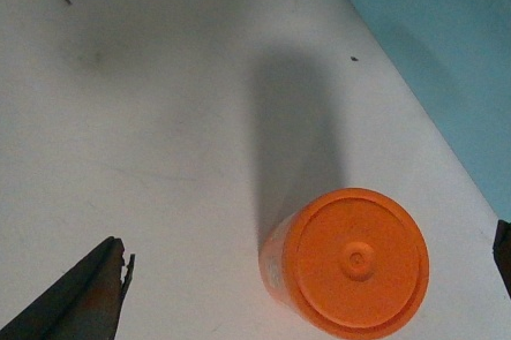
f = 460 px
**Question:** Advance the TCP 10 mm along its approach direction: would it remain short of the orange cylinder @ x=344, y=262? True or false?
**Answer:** true

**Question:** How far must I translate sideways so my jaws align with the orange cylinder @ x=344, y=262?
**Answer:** 19 mm to the right to line up with the orange cylinder @ x=344, y=262.

